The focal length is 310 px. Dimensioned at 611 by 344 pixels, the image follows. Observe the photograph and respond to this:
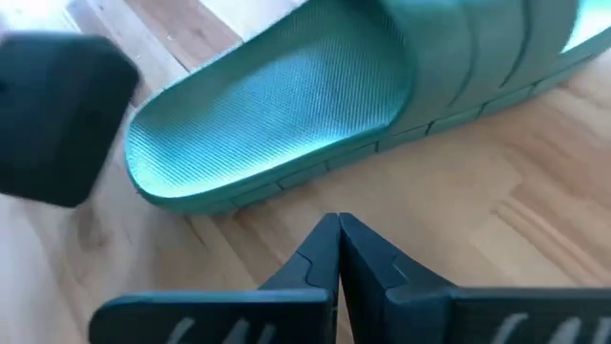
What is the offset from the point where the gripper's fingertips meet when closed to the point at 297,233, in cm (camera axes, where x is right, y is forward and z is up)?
(-1.8, 5.1, -1.2)

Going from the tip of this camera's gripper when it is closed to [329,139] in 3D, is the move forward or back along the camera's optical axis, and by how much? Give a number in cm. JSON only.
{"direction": "forward", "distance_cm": 3.4}

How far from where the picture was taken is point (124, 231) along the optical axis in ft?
0.61

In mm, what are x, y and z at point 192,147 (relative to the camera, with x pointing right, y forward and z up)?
(-61, 159, 13)

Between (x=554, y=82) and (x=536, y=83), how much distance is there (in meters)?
0.01

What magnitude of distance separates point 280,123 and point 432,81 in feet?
0.24

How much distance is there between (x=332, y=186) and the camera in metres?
0.16

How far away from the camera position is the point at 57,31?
0.28m

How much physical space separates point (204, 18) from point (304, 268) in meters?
0.23

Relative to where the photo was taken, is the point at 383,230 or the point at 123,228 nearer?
the point at 383,230

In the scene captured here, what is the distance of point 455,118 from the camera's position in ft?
0.48

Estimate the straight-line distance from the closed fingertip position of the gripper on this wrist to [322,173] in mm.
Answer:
58

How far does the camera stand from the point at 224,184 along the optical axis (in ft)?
0.47

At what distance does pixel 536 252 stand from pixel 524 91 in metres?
0.07

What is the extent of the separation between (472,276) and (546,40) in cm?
9.9

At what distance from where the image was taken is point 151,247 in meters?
0.18

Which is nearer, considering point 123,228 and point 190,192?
point 190,192

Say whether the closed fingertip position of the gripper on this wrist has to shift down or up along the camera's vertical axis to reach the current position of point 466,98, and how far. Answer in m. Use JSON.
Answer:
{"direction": "up", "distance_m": 0.050}

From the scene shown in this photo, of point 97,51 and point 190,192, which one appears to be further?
point 190,192

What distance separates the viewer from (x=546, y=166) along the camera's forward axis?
5.62 inches

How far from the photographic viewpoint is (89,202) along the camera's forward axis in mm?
199

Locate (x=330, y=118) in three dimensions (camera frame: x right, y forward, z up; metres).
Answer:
(0.009, 0.149, 0.026)

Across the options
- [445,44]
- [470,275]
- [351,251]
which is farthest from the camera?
[470,275]

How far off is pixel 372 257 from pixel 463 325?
0.120 feet

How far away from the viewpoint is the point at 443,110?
5.31 inches

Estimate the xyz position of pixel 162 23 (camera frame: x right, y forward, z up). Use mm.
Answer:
(-118, 244, 119)

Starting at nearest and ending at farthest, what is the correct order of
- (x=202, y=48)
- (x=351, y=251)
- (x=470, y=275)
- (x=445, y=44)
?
(x=351, y=251) → (x=445, y=44) → (x=470, y=275) → (x=202, y=48)
